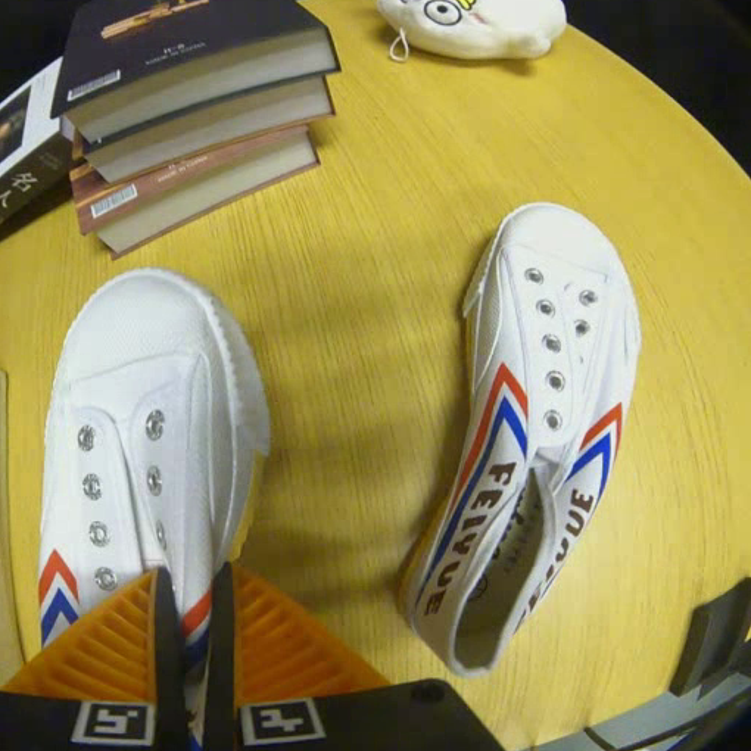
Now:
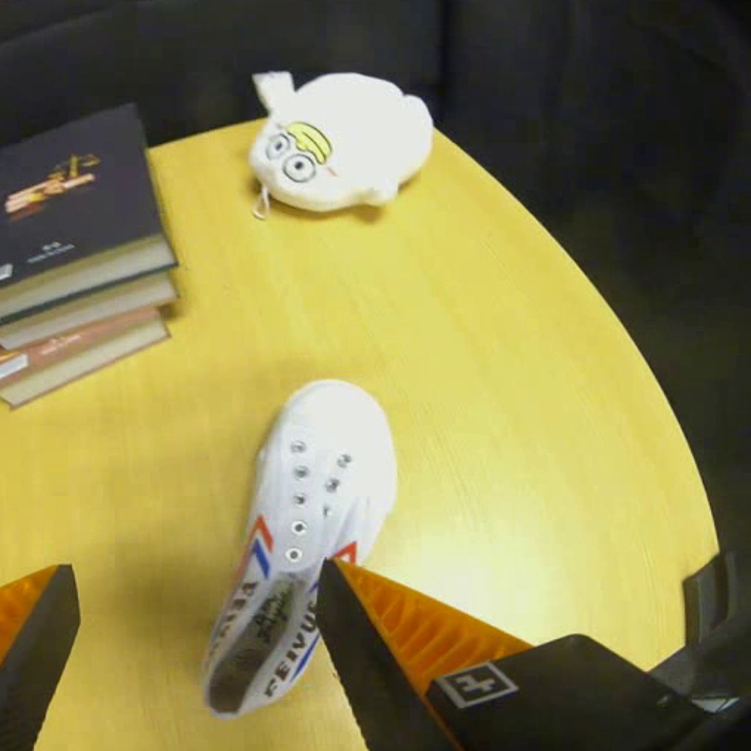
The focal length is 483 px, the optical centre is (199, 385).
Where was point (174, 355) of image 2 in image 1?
[327, 184]
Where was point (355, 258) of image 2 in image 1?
[518, 103]
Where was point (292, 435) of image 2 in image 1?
[523, 260]
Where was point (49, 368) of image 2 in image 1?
[165, 200]
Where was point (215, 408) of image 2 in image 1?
[393, 242]
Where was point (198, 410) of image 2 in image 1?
[370, 244]
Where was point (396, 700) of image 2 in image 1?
on the gripper
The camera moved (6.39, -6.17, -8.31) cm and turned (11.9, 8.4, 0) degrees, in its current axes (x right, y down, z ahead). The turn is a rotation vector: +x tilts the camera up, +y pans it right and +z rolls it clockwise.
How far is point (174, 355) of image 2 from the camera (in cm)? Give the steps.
Same point in image 1: (327, 184)
Lens distortion: too large to triangulate
Depth by eye ≈ 41.4 cm
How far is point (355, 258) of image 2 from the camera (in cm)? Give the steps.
Same point in image 1: (518, 103)
Lens distortion: too large to triangulate
Depth by eye ≈ 41.7 cm
